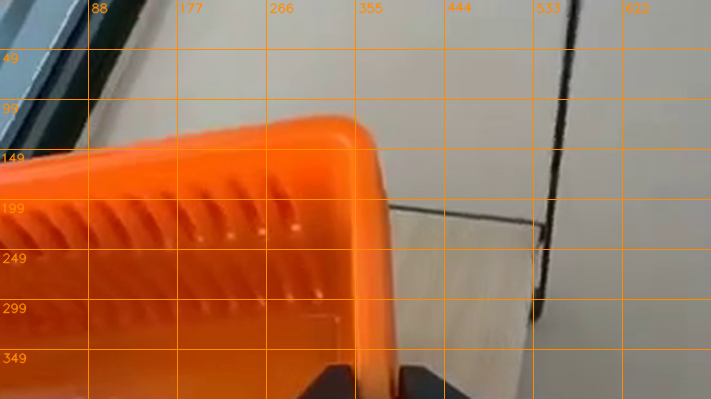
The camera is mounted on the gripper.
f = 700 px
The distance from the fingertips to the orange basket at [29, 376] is 10.0 centimetres.
